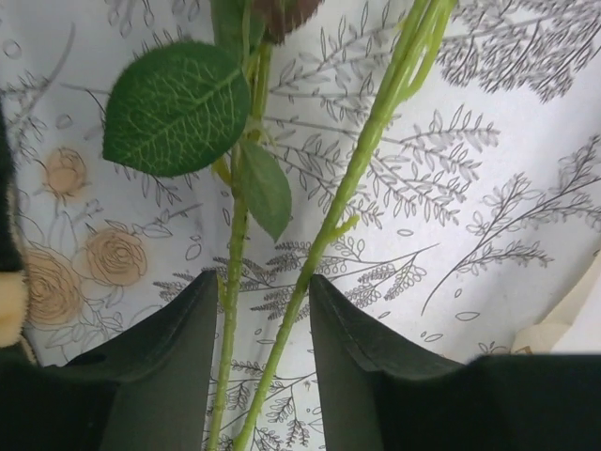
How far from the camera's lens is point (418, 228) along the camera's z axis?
15.7cm

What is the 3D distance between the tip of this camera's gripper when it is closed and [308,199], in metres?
0.034

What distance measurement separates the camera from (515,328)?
16.8 cm

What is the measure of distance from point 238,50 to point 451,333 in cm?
13.6

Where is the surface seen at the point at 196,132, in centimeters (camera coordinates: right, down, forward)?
(-2.6, -2.3, 9.8)

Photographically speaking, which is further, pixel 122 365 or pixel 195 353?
pixel 195 353

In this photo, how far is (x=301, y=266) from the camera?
0.535ft

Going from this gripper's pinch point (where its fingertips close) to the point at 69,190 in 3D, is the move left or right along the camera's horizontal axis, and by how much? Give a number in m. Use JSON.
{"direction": "left", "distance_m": 0.080}

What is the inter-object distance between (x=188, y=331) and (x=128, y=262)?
88 mm

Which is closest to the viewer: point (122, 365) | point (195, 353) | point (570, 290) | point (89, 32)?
point (122, 365)

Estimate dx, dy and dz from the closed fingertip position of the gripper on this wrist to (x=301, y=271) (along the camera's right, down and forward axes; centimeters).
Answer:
(1.3, -0.2, 1.5)

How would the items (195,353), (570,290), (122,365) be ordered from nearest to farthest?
(122,365) < (195,353) < (570,290)

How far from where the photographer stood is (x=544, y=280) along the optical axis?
16.1 cm

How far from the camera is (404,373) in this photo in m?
0.063

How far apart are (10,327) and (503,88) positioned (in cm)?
21.0

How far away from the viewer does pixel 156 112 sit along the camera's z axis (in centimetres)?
9.4

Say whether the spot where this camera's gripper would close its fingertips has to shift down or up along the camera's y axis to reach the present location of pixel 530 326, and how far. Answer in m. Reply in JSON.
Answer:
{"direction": "down", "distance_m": 0.020}

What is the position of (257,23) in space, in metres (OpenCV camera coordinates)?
(-0.014, -0.063, 0.126)

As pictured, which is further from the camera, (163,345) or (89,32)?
(89,32)

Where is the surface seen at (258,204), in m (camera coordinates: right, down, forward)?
(-0.013, -0.006, 0.124)

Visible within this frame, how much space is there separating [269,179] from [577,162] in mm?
109

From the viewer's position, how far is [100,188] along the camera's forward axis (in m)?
0.156

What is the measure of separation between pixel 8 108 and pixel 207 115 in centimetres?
10.4

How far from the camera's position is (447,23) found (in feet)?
0.443

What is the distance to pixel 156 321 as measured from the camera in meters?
0.094

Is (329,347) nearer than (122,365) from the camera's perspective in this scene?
No

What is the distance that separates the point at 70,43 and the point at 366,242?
0.132 metres
